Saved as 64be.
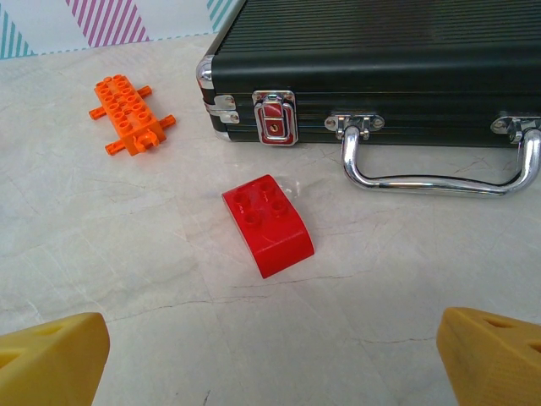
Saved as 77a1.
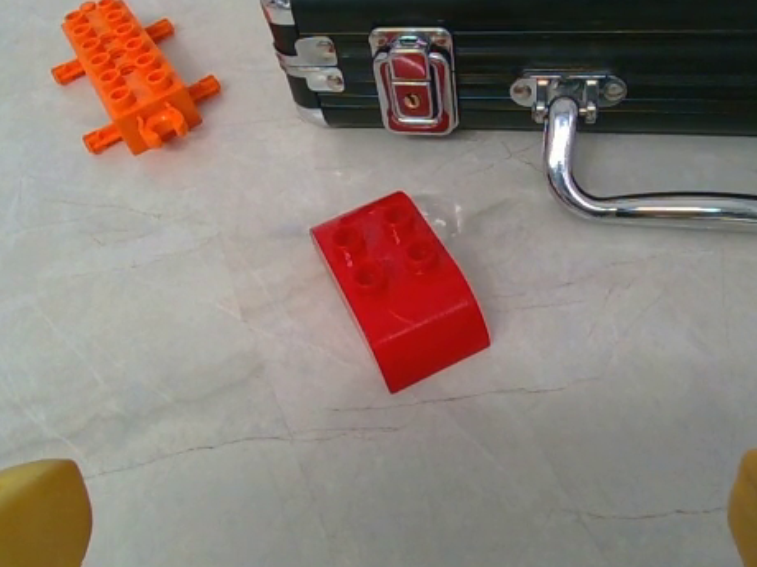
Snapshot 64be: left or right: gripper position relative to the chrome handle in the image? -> left
